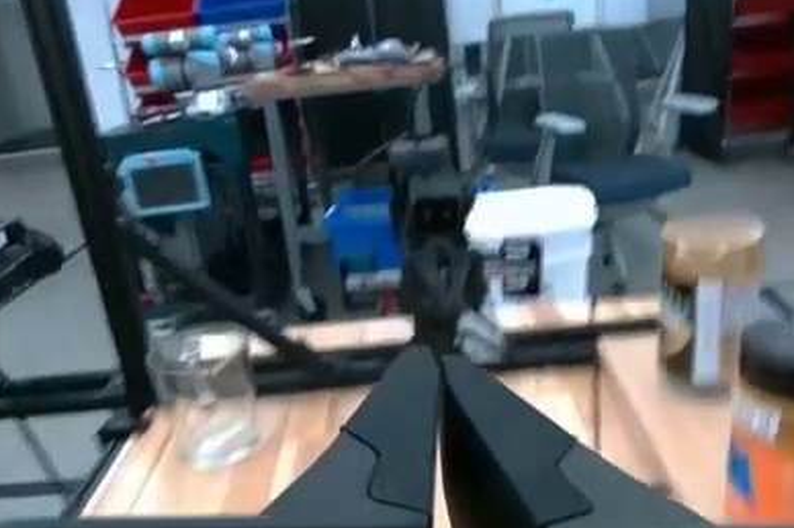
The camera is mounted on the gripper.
Suppose the lens is sharp at the distance of the small jar near (792, 398). Is the tan-lidded jar near (711, 242) blurry from being behind the focus or in front of the focus?
behind the focus
Someone facing the camera is told to glance toward the tan-lidded jar near (711, 242). With 12 o'clock straight ahead, should they glance nearer 3 o'clock or 9 o'clock?
9 o'clock
Would the tan-lidded jar near (711, 242) need a longer hook than the small jar near (792, 398) to pull it in to the camera?
yes
If the goal is to get the tan-lidded jar near (711, 242) farther from the photo's vertical midline, should I tap its right or left side?
left
